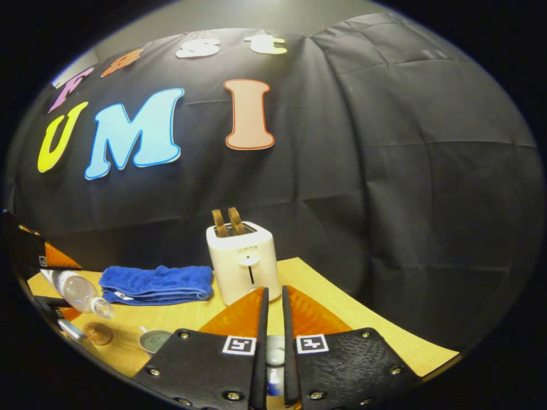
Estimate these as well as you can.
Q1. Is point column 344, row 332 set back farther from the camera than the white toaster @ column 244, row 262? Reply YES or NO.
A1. NO

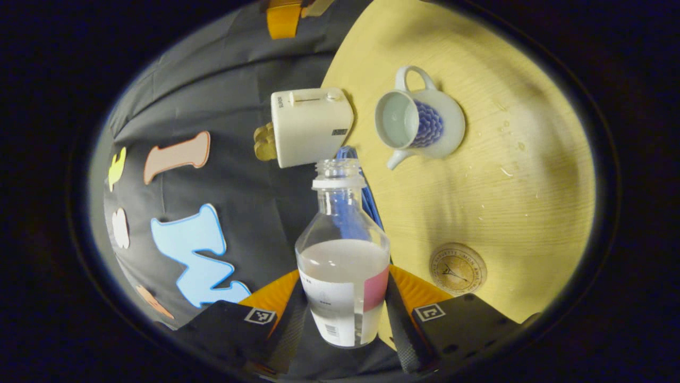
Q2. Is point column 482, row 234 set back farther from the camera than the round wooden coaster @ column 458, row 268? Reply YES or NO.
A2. NO

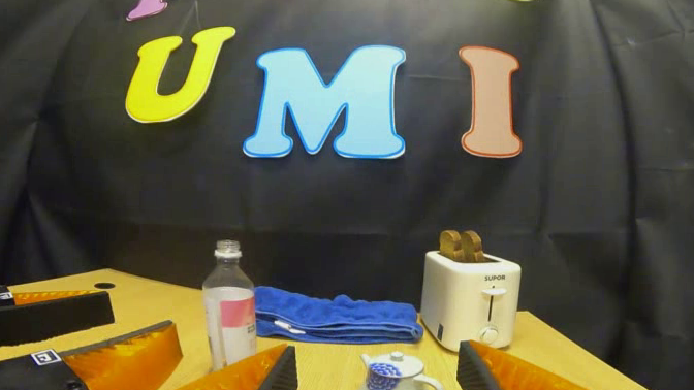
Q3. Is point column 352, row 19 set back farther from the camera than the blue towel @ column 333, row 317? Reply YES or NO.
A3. YES

